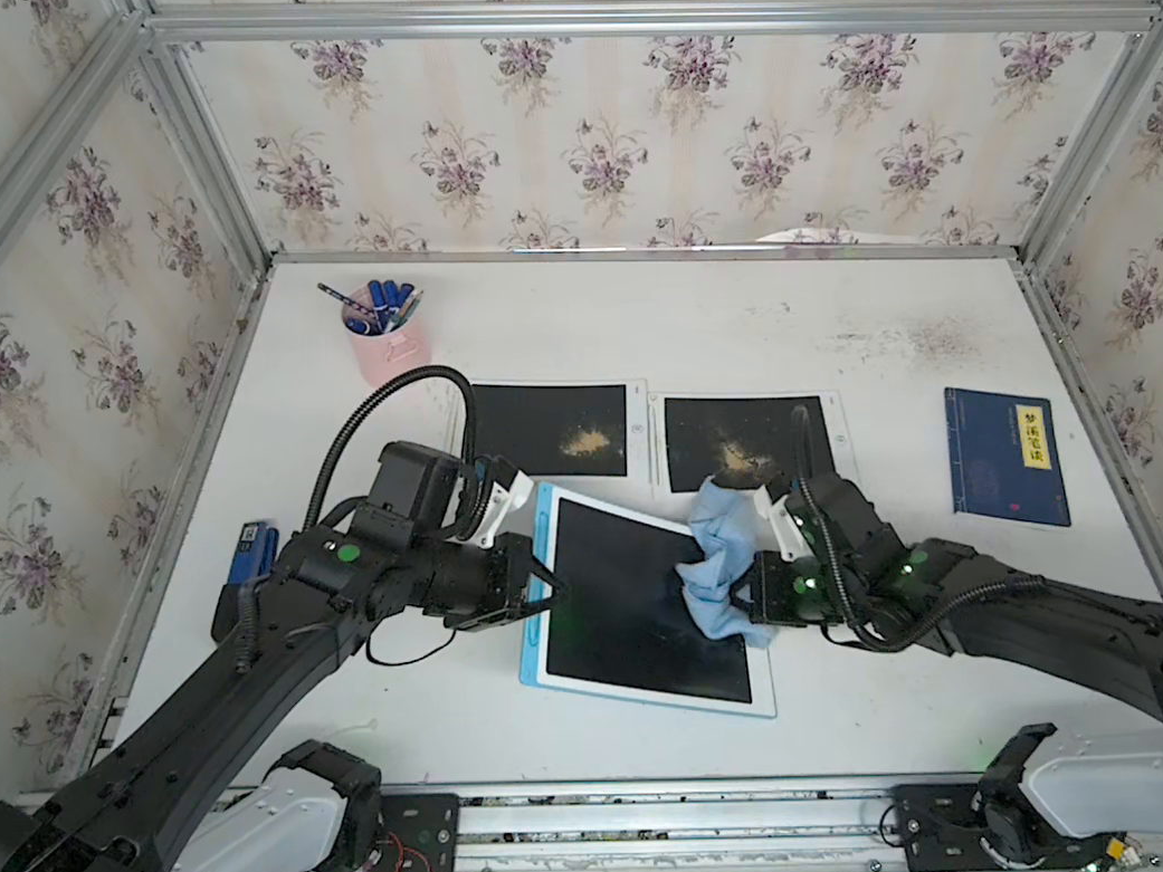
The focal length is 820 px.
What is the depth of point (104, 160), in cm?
92.2
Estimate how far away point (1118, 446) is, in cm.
108.8
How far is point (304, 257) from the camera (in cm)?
125.7
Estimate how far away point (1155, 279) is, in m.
1.032
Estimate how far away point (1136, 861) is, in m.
0.726
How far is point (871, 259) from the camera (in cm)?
125.4
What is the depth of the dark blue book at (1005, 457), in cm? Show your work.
Opposite edges: (950, 457), (1060, 457)
Actual size ≈ 13.8 cm
Size in pixels = 1060 − 950 = 110 px
Depth = focal length × actual size ÷ size in pixels = 820 × 13.8 ÷ 110 = 102.9 cm
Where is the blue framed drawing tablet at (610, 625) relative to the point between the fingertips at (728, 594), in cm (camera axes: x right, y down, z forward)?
-12.8, 8.6, 14.8
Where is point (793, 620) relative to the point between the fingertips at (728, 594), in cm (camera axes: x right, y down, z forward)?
5.0, -0.4, -8.9
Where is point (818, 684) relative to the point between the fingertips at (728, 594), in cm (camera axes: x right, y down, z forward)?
9.0, 8.7, -2.0
